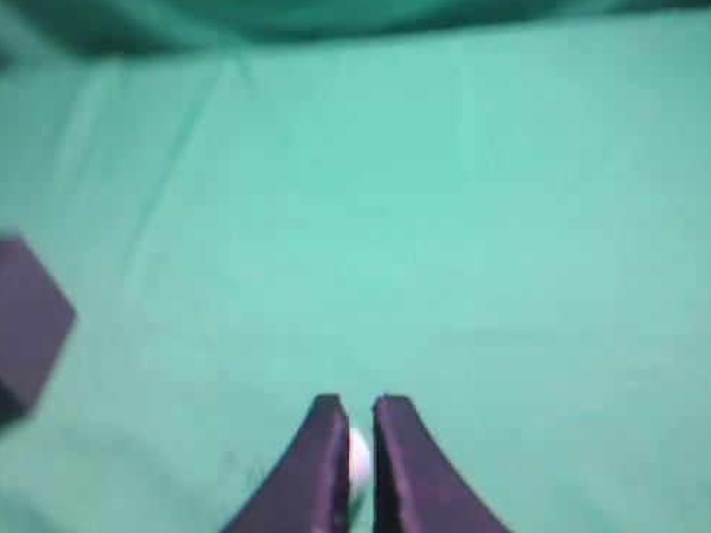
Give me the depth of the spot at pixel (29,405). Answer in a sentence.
The spot at pixel (29,405) appears at a camera distance of 17.0 inches.

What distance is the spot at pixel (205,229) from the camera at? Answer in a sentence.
Relative to the camera, the spot at pixel (205,229) sits at a depth of 21.2 inches.

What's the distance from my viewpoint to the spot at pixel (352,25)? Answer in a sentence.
In this image, the depth of the spot at pixel (352,25) is roughly 28.5 inches.

